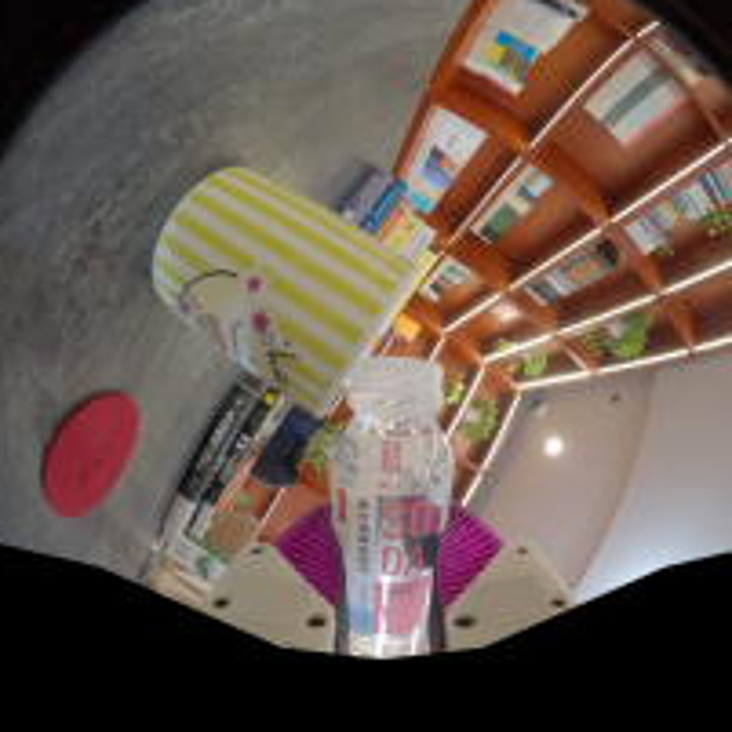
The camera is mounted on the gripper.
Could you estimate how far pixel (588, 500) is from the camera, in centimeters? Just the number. 142.3
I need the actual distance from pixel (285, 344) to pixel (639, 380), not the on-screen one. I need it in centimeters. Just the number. 228.2
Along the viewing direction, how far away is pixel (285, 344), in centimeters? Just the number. 9.6
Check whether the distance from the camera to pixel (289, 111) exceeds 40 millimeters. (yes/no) yes
